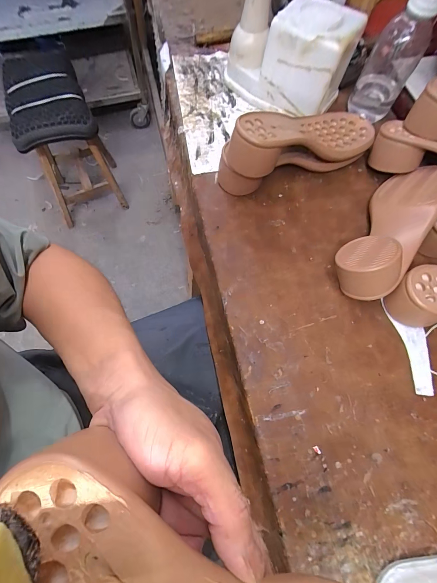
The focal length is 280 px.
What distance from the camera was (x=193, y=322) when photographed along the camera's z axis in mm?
477

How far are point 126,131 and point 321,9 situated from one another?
4.189 feet

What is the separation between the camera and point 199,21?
637 millimetres

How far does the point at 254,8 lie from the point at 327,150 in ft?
0.785

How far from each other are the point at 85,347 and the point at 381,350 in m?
0.350

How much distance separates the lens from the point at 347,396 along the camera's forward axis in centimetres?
34.4

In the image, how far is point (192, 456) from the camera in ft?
0.413

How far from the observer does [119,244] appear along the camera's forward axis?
4.033ft

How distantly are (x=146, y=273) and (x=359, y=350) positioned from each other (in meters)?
0.930

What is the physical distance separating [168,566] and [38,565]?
55 millimetres

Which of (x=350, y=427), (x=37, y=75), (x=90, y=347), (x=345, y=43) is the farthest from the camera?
(x=37, y=75)

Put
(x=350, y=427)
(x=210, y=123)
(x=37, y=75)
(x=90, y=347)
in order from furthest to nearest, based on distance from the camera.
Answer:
(x=37, y=75) > (x=210, y=123) > (x=350, y=427) > (x=90, y=347)

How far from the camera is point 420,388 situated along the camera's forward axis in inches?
13.82

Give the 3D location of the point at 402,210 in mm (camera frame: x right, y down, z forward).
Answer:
(244, -106, 408)

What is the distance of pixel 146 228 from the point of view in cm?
124.7

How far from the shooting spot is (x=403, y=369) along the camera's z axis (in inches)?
14.20

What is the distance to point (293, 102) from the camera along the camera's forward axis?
0.505 meters

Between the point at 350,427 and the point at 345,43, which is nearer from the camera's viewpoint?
the point at 350,427

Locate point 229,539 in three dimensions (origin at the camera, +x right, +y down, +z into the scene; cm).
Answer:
(0.4, 11.3, 12.0)

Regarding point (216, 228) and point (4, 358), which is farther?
point (216, 228)

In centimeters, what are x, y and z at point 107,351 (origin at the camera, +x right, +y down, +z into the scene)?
(-7.7, 4.1, 18.4)

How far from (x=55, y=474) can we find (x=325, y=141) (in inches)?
20.39

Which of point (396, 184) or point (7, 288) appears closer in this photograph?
point (7, 288)
